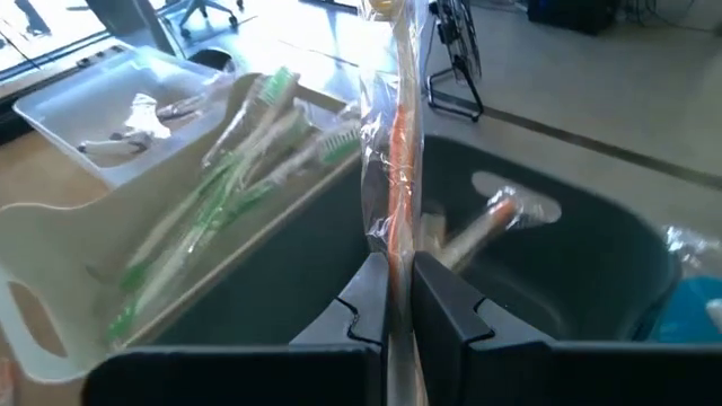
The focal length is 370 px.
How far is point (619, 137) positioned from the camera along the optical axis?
153.2cm

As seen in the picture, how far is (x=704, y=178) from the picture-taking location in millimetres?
1339

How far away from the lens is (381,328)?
0.06m

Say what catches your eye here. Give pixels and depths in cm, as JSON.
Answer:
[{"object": "orange toothbrush", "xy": [485, 226], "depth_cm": 18.4}, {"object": "beige bin", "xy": [68, 327], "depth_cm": 18.8}]

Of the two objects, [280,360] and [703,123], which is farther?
[703,123]

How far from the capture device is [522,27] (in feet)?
7.61

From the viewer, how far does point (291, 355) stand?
1.34 inches

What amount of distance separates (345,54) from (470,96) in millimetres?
879

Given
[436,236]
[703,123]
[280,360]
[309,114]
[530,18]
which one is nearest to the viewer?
[280,360]

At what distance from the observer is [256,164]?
9.21 inches

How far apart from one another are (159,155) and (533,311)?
0.26 metres

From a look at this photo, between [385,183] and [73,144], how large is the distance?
1.173 feet

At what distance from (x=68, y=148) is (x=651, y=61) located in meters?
2.45

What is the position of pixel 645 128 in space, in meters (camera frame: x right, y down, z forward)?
(1.184, -0.324, 1.551)

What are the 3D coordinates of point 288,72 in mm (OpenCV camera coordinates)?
(-54, -88, 245)

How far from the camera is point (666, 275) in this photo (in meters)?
0.14

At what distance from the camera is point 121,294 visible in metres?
0.23

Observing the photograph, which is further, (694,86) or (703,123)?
(694,86)
